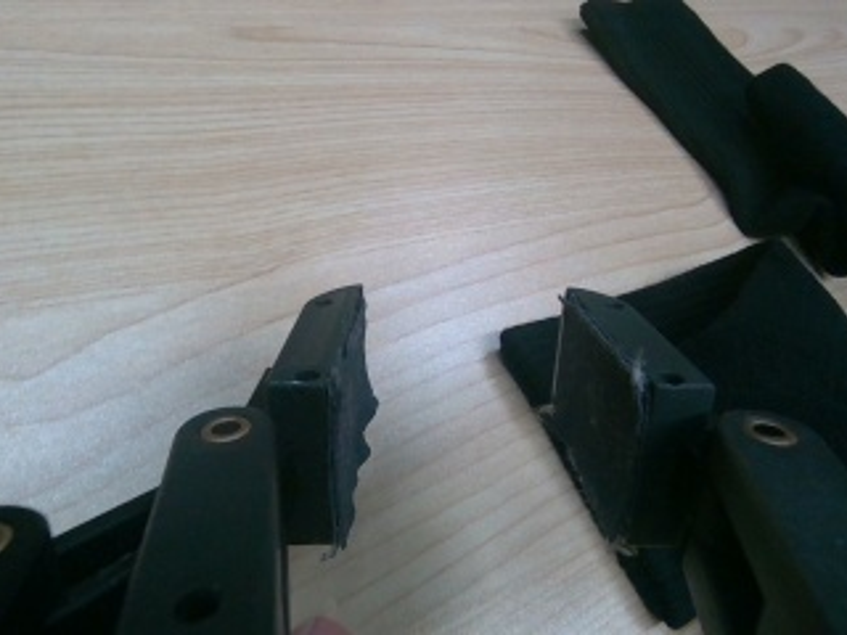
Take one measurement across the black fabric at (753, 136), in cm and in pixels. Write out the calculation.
Real size ≈ 5.2 cm
Edges: (713, 176), (807, 83)
Apparent size = √((807 - 713)² + (176 - 83)²) = 132 px
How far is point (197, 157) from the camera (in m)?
0.155
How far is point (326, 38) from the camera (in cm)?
19.6
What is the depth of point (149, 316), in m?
0.128
